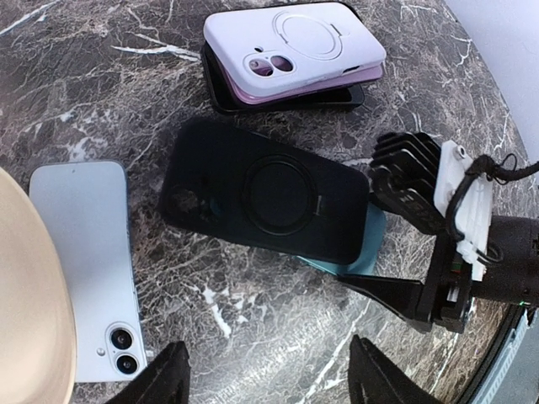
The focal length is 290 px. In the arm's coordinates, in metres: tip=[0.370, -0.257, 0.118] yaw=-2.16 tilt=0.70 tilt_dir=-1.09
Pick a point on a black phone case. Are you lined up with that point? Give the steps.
Black phone case: pixel (240, 187)
Going straight down, the gripper lands at: (212, 309)
Gap right in the image ~ 0.013 m
Gap up in the image ~ 0.080 m
Image right, in the arm's axes = (cos(yaw), sin(yaw)) = (cos(-2.16), sin(-2.16)) = (-0.556, -0.831)
Image up, in the arm's axes = (-sin(yaw), cos(yaw)) = (0.831, -0.556)
Move = gap right * image right + gap up * image up = 0.013 * (-0.556, -0.831) + 0.080 * (0.831, -0.556) = (0.059, -0.055) m
New position = tip + move = (0.370, -0.257) + (0.059, -0.055) = (0.429, -0.312) m
Length of the move = sqrt(0.059**2 + (-0.055)**2) = 0.081 m
Lined up (within 0.02 m)? 0.081 >= 0.02, so no
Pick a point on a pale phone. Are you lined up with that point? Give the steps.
Pale phone: pixel (79, 198)
Going straight down, the gripper lands at: (212, 309)
Gap right in the image ~ -0.091 m
Gap up in the image ~ 0.071 m
Image right, in the arm's axes = (cos(yaw), sin(yaw)) = (cos(-2.16), sin(-2.16)) = (-0.556, -0.831)
Image up, in the arm's axes = (-sin(yaw), cos(yaw)) = (0.831, -0.556)
Move = gap right * image right + gap up * image up = -0.091 * (-0.556, -0.831) + 0.071 * (0.831, -0.556) = (0.110, 0.036) m
New position = tip + move = (0.370, -0.257) + (0.110, 0.036) = (0.480, -0.221) m
Length of the move = sqrt(0.110**2 + 0.036**2) = 0.116 m
Lined up (within 0.02 m)? 0.116 >= 0.02, so no
